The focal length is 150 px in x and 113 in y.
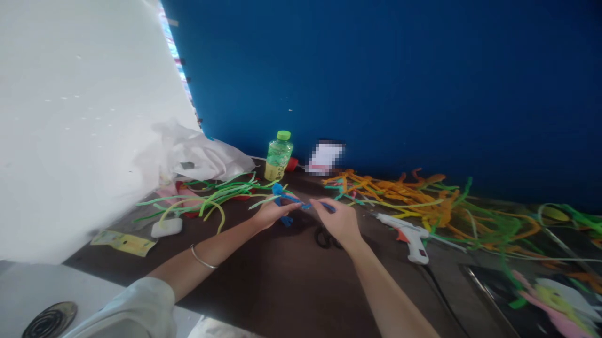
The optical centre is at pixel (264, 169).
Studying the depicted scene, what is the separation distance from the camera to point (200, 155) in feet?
1.297

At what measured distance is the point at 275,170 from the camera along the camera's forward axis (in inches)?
16.70

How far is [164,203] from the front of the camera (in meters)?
0.390

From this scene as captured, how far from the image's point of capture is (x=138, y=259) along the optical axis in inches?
11.17

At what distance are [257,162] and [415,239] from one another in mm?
483

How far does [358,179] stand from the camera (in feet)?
1.537

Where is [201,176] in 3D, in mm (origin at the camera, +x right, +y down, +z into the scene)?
(-161, 25, 381)

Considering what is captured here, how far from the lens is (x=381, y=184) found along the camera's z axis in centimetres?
45.5

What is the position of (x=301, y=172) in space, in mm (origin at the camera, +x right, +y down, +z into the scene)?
(127, 17, 522)

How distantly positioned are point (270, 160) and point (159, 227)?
0.317 m

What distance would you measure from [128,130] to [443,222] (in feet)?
2.555

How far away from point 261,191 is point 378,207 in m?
0.334

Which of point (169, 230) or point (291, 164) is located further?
point (291, 164)

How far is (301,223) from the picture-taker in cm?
37.2

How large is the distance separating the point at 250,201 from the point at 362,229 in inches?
11.41

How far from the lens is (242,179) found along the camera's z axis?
45.5 cm

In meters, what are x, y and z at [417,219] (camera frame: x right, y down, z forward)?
(0.412, 0.182, 0.404)

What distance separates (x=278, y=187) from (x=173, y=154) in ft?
0.850

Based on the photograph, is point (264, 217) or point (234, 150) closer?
point (264, 217)

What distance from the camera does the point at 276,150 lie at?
36.6cm
